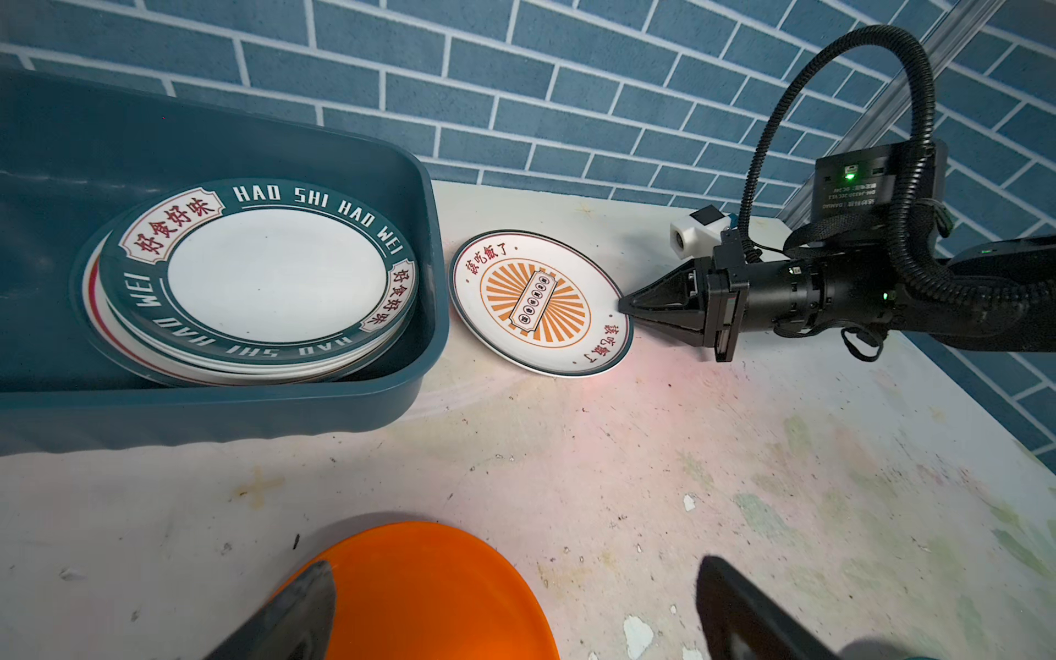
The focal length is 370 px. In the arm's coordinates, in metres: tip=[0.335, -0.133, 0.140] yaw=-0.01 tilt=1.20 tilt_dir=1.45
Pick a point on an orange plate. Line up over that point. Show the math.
Orange plate: pixel (434, 599)
Spot straight below the gripper: (440, 640)
Error right in the picture ≈ -0.005 m
Error up in the picture ≈ 0.016 m
Picture right, in the arm's axes = (cos(yaw), sin(yaw)) = (cos(-0.01), sin(-0.01)) = (1.000, -0.010)
Picture up, in the arm's axes = (-sin(yaw), cos(yaw)) = (0.010, 1.000)
Move = error right × picture right + error up × picture up = -0.005 × (1.000, -0.010) + 0.016 × (0.010, 1.000) = (-0.005, 0.016) m
Target = tip + move = (0.335, -0.133) + (-0.005, 0.016) = (0.330, -0.117) m
Distance to move = √((-0.005)² + 0.016²) = 0.017 m
Lined up to begin with (within 0.02 m)? 0.017 < 0.02, so yes
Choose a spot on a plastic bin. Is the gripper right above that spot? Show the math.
Plastic bin: pixel (97, 147)
Spot straight below the gripper: (440, 640)
Error right in the picture ≈ -0.293 m
Error up in the picture ≈ 0.273 m
Picture right, in the arm's axes = (cos(yaw), sin(yaw)) = (cos(-0.01), sin(-0.01)) = (1.000, -0.010)
Picture up, in the arm's axes = (-sin(yaw), cos(yaw)) = (0.010, 1.000)
Move = error right × picture right + error up × picture up = -0.293 × (1.000, -0.010) + 0.273 × (0.010, 1.000) = (-0.290, 0.276) m
Target = tip + move = (0.335, -0.133) + (-0.290, 0.276) = (0.045, 0.143) m
Distance to move = √((-0.290)² + 0.276²) = 0.400 m
Lined up (within 0.02 m)? 0.400 ≥ 0.02, so no
